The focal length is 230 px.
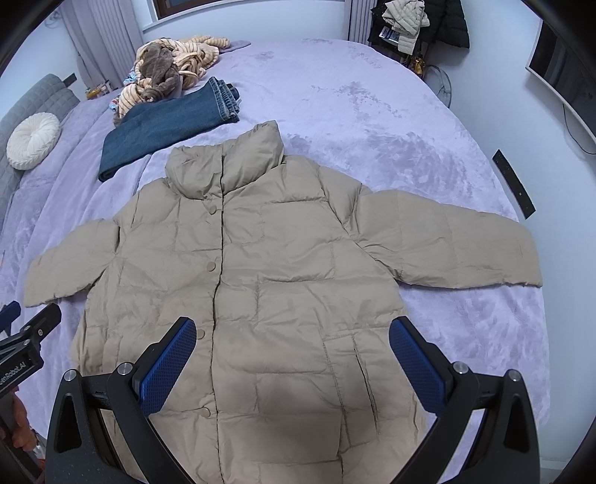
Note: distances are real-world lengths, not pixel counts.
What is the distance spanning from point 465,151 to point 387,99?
29.0 centimetres

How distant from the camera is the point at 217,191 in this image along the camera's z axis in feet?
1.21

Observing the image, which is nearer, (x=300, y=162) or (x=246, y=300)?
(x=246, y=300)

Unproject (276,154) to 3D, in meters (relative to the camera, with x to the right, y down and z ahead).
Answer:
(-0.027, -0.167, 0.361)

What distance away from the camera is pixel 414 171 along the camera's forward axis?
1.335 feet

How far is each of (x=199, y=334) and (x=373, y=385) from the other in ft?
0.74

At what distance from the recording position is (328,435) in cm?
20.5

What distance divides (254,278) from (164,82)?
72.8cm

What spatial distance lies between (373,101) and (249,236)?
1.855 ft

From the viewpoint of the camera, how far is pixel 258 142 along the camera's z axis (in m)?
0.35

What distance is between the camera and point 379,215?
33.3 centimetres

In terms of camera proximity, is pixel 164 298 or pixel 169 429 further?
pixel 164 298

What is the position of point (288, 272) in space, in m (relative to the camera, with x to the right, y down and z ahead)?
(-0.006, 0.025, 0.309)

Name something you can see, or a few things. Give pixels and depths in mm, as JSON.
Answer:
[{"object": "lavender plush bedspread", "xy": [372, 111], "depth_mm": 517}]

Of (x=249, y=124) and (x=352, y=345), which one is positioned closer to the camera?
(x=352, y=345)

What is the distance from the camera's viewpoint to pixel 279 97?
555mm

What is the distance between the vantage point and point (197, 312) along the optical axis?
280 mm

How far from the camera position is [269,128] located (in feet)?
1.15
